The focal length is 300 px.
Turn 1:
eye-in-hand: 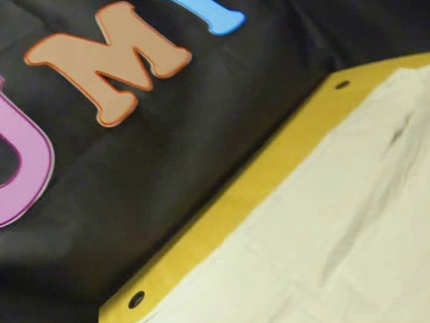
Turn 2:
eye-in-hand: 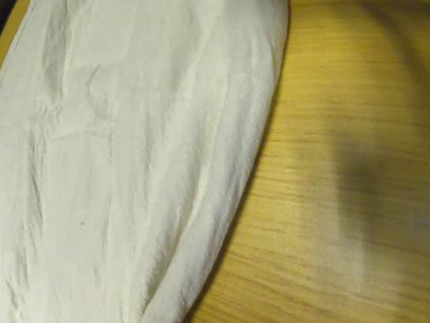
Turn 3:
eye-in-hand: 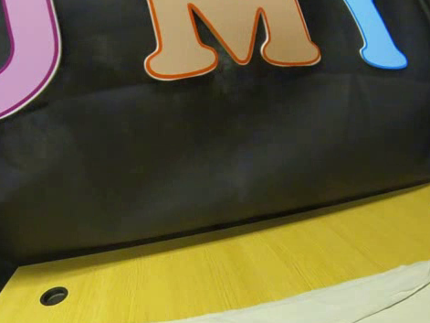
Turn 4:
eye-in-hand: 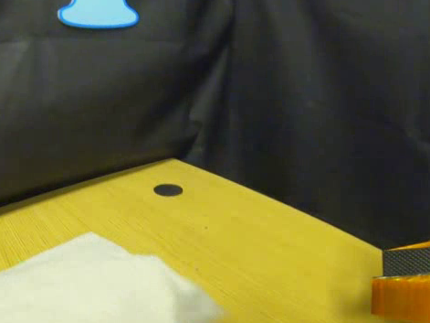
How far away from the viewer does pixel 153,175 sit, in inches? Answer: 23.5 inches
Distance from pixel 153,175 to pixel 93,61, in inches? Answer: 11.3 inches
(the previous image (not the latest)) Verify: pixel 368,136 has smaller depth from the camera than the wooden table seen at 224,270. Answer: No
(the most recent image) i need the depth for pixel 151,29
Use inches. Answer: 20.9 inches
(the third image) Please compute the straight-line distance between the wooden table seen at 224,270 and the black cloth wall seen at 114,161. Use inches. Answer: 10.0 inches
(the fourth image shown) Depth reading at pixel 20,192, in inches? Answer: 16.3 inches
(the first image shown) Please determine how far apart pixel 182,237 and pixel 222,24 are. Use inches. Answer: 27.5 inches
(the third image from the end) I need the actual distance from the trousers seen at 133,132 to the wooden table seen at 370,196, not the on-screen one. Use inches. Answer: 4.0 inches
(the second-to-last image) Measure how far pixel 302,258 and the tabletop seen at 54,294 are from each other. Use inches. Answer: 16.9 inches
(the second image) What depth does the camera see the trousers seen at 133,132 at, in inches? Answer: 5.1 inches
